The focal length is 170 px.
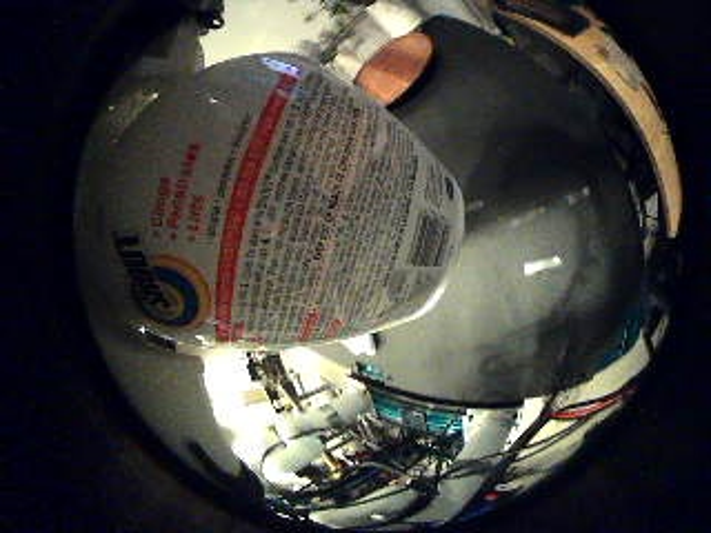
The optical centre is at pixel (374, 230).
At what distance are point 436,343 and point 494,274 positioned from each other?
0.151 metres

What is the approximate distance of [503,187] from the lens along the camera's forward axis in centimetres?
19.1

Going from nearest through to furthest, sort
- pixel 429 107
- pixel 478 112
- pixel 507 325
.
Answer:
1. pixel 507 325
2. pixel 478 112
3. pixel 429 107

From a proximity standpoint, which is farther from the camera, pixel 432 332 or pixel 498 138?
pixel 432 332

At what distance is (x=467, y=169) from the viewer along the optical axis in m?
0.227

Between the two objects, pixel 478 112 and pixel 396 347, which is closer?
pixel 478 112

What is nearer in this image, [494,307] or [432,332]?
[494,307]

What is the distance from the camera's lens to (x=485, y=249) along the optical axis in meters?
0.206

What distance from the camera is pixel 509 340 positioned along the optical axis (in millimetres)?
162

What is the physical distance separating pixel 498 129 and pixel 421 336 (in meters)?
0.362

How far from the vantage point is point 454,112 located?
24.1cm

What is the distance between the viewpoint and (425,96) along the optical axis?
11.08 inches

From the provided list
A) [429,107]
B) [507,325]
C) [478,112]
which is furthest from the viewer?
[429,107]

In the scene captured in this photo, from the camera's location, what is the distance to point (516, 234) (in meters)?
0.177

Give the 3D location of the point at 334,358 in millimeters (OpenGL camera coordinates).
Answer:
(-141, -428, -442)

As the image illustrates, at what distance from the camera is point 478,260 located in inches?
8.28

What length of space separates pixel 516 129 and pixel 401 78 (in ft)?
0.856

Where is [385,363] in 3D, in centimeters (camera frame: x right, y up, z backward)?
(1.7, -30.4, -30.6)

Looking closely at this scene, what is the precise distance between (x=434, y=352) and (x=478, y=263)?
0.174 meters

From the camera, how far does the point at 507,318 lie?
17.1 centimetres

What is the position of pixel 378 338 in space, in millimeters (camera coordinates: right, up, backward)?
(2, -245, -324)

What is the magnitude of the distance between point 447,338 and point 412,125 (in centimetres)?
39.5

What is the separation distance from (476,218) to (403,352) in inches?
11.10
